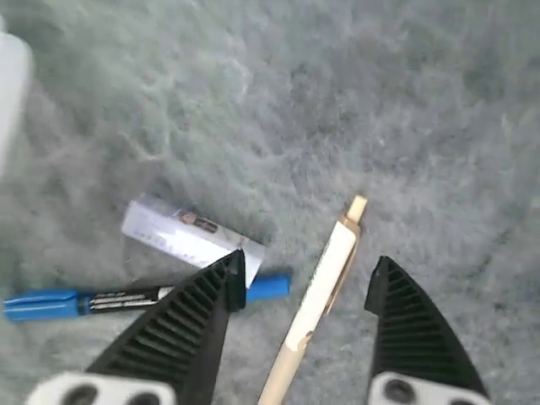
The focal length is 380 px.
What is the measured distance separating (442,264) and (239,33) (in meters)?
0.136

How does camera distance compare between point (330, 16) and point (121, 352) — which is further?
point (330, 16)

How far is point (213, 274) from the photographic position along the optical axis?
0.389 ft

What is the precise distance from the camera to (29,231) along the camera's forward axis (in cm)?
18.7

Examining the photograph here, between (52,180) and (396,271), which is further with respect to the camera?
(52,180)

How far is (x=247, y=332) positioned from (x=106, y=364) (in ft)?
0.385

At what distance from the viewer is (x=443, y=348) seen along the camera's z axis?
8.9 cm

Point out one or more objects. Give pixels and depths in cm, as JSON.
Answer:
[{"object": "cream-coloured slim pen", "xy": [316, 291], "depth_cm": 17.8}]

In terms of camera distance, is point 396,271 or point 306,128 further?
point 306,128

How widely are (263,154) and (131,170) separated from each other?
0.204 ft

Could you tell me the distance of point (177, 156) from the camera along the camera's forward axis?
173 millimetres

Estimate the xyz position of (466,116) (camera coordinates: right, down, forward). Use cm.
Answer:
(7.8, -3.6, 15.9)

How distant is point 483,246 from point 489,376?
0.221 feet

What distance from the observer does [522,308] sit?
175 millimetres

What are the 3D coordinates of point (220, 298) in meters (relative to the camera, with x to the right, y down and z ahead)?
(-0.017, 0.029, 0.114)

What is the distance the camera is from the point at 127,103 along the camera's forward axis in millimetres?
170

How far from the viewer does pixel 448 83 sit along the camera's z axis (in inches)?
6.19

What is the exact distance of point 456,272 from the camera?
0.174 meters
